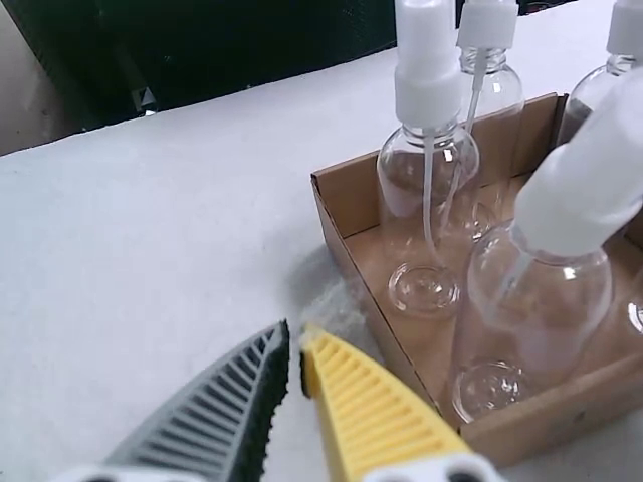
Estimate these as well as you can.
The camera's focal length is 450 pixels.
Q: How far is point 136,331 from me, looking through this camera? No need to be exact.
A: 25 cm
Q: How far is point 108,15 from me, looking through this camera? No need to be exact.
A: 57 cm
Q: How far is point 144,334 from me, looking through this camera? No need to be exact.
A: 24 cm
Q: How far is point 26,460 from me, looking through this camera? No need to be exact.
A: 21 cm
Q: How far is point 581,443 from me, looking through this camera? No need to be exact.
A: 18 cm
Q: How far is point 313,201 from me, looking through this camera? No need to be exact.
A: 29 cm
